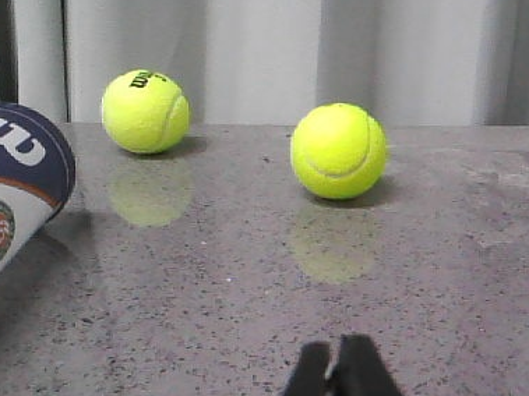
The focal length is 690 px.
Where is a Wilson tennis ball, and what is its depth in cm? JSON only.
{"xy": [147, 113], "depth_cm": 53.4}
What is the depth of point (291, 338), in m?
0.314
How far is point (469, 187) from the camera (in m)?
0.520
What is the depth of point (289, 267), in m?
0.382
